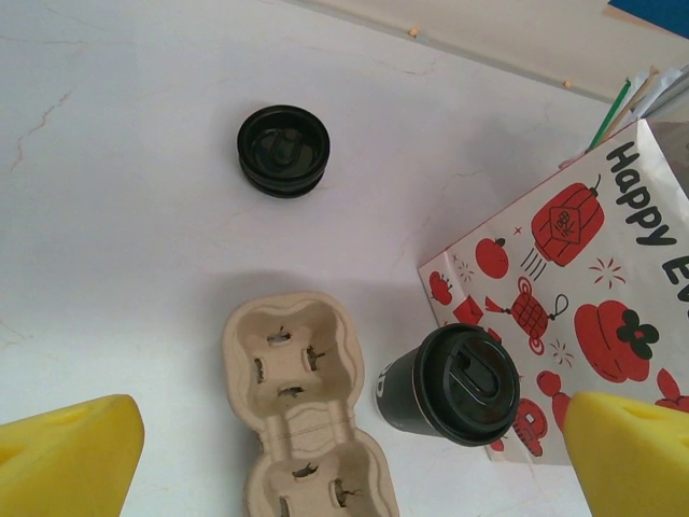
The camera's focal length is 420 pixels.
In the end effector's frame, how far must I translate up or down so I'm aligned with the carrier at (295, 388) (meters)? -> Go 0.183 meters down.
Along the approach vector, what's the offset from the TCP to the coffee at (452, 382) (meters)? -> The coffee at (452, 382) is 0.159 meters ahead.
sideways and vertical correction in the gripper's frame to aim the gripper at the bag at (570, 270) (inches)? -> In the tool frame, pointing the fingers straight at the bag at (570, 270) calls for a shift of 6.1 inches right and 2.6 inches down.
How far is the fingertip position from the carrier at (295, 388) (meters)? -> Around 0.280 meters, I'd say.
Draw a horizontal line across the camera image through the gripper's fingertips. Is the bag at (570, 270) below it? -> No.
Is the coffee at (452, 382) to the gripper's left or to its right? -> Pretty sure it's right.
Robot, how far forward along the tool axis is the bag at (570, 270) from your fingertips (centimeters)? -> Roughly 19.6 centimeters.
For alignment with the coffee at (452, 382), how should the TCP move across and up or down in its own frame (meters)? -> Move the gripper 0.072 meters right and 0.134 meters down.
